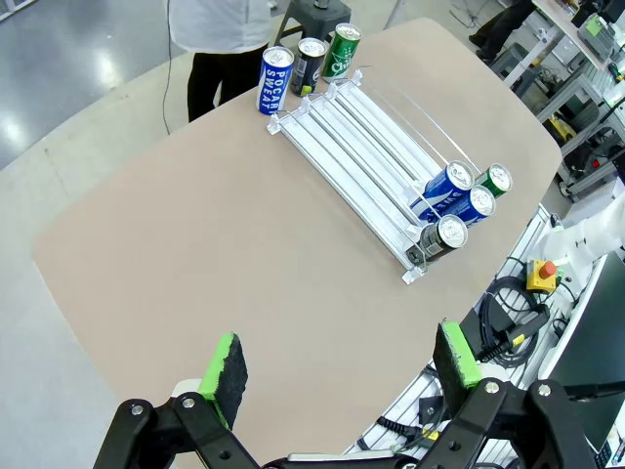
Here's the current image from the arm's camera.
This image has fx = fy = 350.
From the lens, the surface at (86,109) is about 1.494 m away.
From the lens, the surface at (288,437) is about 0.474 m away.
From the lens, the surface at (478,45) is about 2.445 m away.
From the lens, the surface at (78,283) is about 0.474 m away.
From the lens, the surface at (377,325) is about 0.560 m away.
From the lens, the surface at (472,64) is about 0.865 m away.
